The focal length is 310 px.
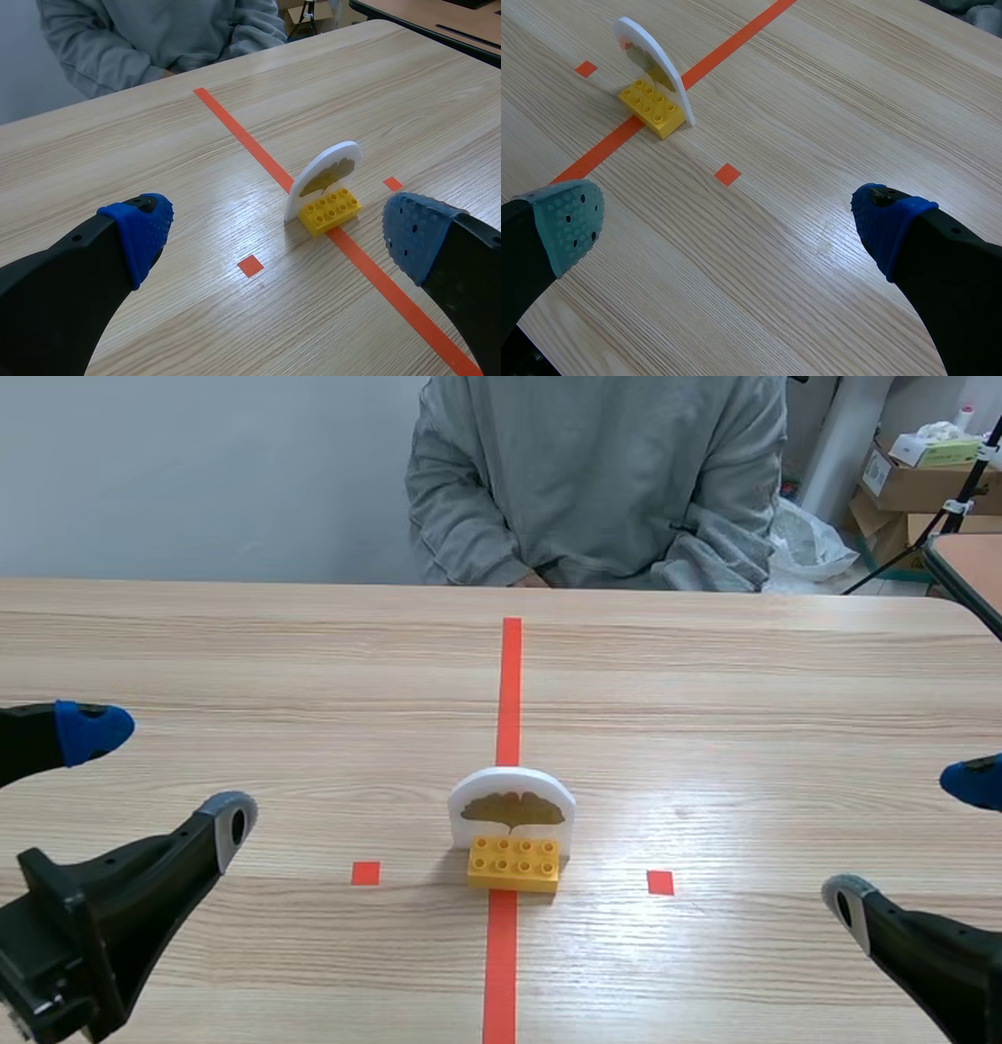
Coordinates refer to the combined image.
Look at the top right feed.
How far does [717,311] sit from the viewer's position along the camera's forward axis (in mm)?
253

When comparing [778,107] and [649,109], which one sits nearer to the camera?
[649,109]

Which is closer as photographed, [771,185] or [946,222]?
[946,222]

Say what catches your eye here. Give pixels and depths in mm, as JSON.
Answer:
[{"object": "card", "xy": [654, 60], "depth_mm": 263}]

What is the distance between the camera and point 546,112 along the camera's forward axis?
32.6 cm

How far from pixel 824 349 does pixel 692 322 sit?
4.26 inches

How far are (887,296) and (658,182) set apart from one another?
235 mm

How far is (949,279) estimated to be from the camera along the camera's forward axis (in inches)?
2.75

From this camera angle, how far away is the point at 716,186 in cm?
30.1

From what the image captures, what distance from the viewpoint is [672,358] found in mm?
238

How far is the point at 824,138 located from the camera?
33.1cm

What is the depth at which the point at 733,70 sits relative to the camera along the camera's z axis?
14.37 inches

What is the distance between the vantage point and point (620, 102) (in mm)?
336

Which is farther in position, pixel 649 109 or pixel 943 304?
pixel 649 109

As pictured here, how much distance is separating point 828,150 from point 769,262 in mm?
134

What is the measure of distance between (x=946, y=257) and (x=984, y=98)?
39.6cm

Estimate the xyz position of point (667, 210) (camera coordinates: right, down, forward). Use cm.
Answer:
(-8.4, 2.2, 28.8)

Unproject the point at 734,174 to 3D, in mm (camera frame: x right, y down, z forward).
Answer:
(-22, -12, 307)
